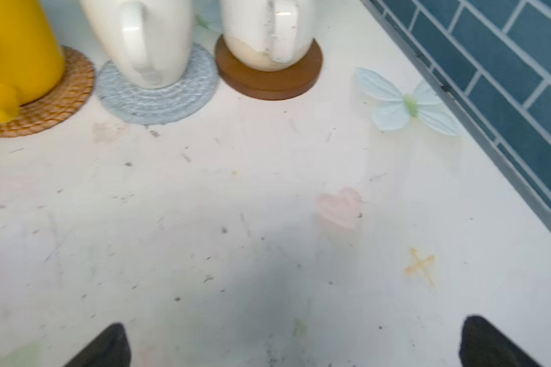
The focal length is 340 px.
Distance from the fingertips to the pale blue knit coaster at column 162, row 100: 9.6 inches.
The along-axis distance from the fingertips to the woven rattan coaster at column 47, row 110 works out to 7.7 inches.
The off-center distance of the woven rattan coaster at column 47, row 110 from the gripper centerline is 7.6 inches left.
